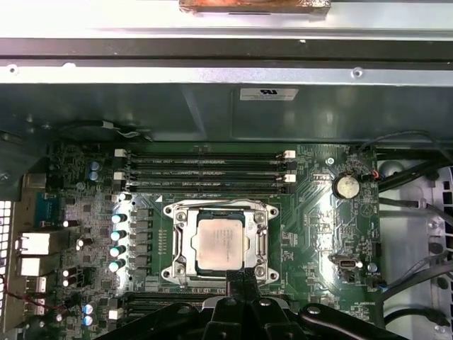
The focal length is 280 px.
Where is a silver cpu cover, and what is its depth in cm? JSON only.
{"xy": [222, 244], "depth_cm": 24.2}
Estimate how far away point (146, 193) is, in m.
0.26
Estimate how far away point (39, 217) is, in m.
0.24
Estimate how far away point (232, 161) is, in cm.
25.6
